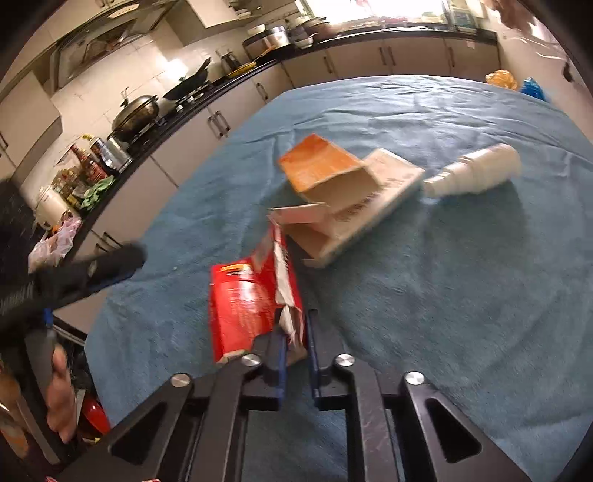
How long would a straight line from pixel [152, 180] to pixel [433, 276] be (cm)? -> 101.5 centimeters.
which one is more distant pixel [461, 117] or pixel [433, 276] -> Pixel [461, 117].
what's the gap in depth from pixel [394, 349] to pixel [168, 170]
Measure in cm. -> 74.4 centimeters.
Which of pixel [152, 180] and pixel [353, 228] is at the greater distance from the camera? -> Pixel [152, 180].
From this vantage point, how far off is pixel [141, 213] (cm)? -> 78.9 centimeters.
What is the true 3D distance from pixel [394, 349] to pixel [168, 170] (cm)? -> 104.4 centimeters.
